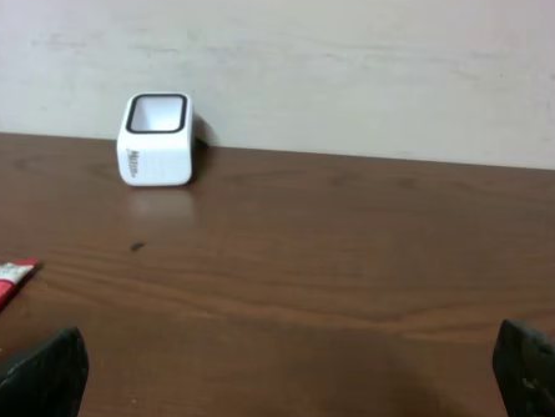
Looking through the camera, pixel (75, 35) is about 0.571 m away.
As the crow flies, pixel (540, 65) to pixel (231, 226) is 0.438 m.
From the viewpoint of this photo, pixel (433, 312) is 0.330 m away.
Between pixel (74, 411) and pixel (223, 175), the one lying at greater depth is pixel (223, 175).
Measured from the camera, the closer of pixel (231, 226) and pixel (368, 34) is pixel (231, 226).
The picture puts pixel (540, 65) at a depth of 0.505 m.
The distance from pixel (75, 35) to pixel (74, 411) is 0.608 m.
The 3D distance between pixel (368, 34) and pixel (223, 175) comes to 0.260 m.
